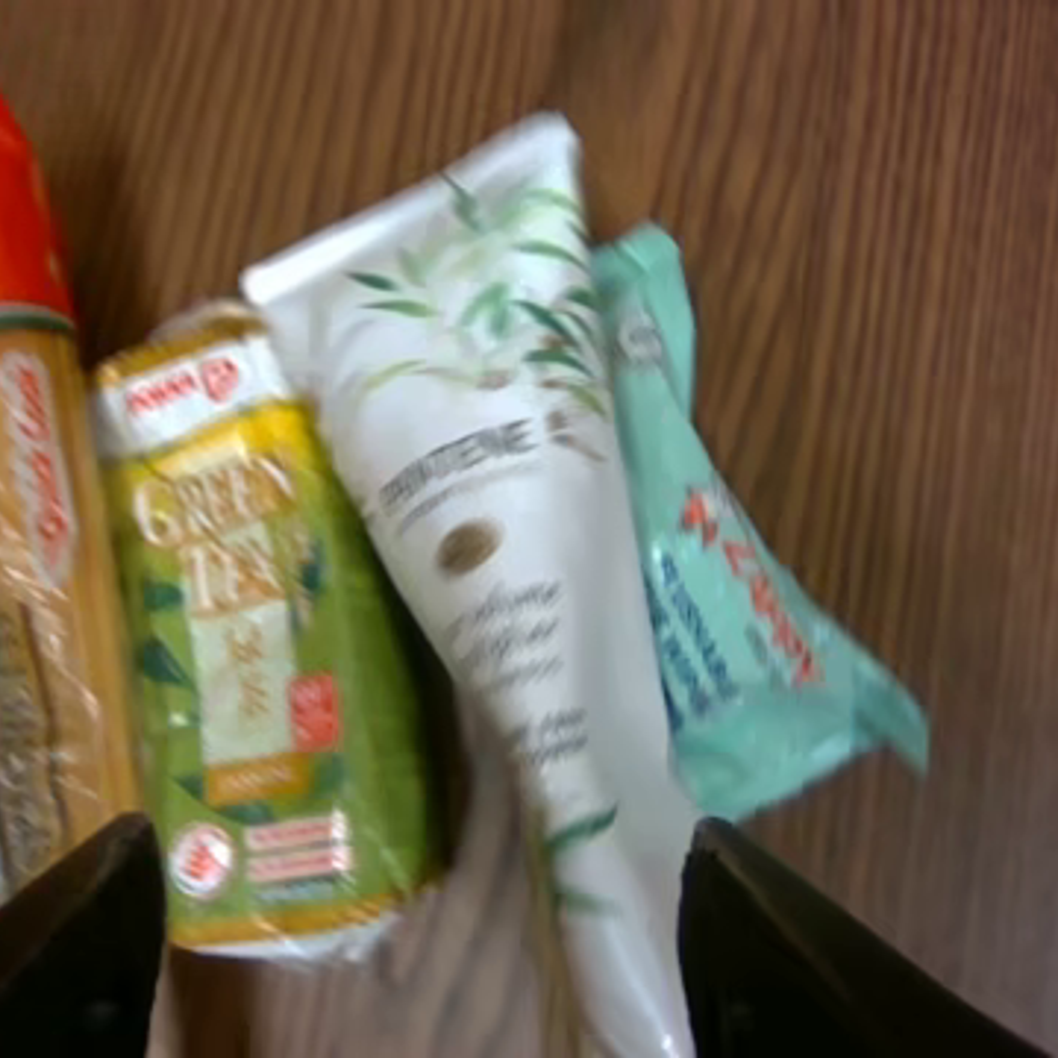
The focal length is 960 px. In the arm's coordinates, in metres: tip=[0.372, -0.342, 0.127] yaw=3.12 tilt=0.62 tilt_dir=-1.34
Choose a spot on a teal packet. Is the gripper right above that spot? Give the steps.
Teal packet: pixel (789, 700)
Going straight down, the gripper lands at: (517, 767)
Gap right in the image ≈ 0.060 m
Gap up in the image ≈ 0.016 m
Image right, in the arm's axes = (cos(yaw), sin(yaw)) = (cos(3.12), sin(3.12)) = (-1.000, 0.022)
Image up, in the arm's axes = (-sin(yaw), cos(yaw)) = (-0.022, -1.000)
Move = gap right * image right + gap up * image up = 0.060 * (-1.000, 0.022) + 0.016 * (-0.022, -1.000) = (-0.060, -0.015) m
Target = tip + move = (0.372, -0.342) + (-0.060, -0.015) = (0.312, -0.357) m
Distance to move = sqrt((-0.060)^2 + (-0.015)^2) = 0.062 m
Lined up (within 0.02 m)? 0.062 >= 0.02, so no
